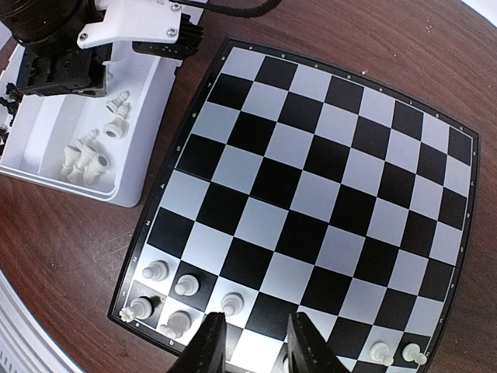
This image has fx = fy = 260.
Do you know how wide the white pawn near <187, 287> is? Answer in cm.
1.5
